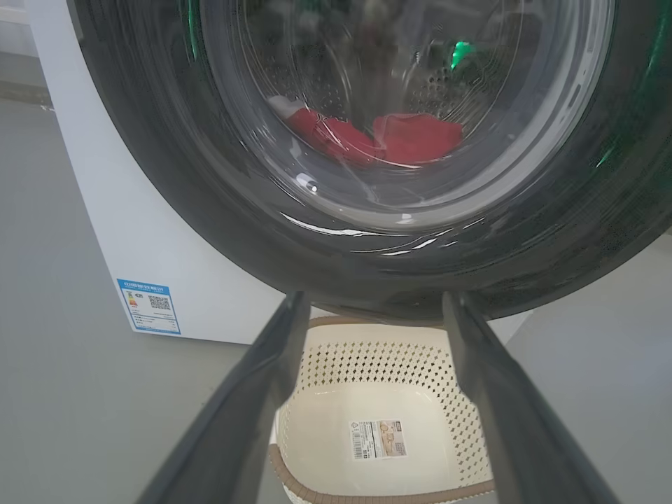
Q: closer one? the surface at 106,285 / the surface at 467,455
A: The surface at 467,455.
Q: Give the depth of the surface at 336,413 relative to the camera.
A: ~51.3cm.
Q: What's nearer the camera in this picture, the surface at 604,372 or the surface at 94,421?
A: The surface at 94,421.
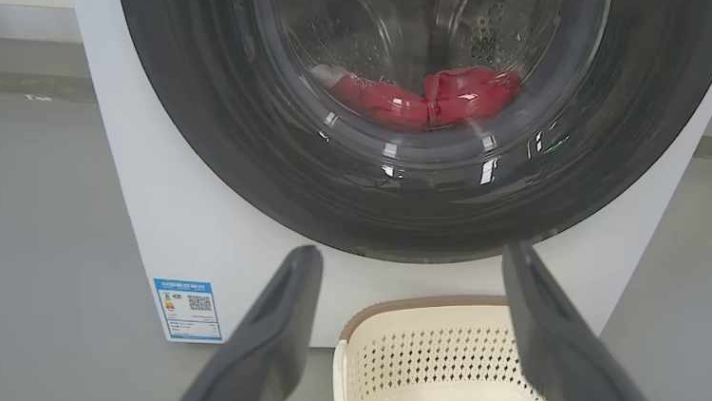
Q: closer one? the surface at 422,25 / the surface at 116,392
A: The surface at 422,25.
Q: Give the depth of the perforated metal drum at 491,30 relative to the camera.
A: ~48.1cm.
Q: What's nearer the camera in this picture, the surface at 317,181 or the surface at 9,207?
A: The surface at 317,181.
